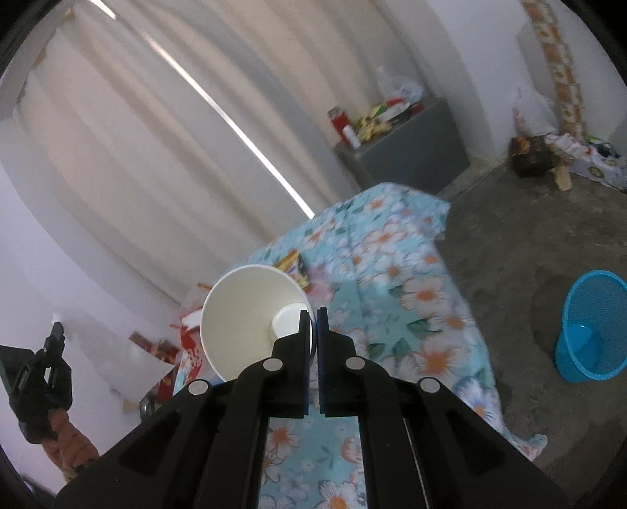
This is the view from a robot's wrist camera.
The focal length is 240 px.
The distance between the camera and the grey cabinet located at (415, 148) comes out to 35.9 inches.
From the viewpoint of this photo, the cream curtain located at (164, 129) is 36.6 inches away.
Looking at the bare concrete floor located at (509, 243) and the floral cloth located at (395, 274), what sits nearer the lens is the floral cloth.
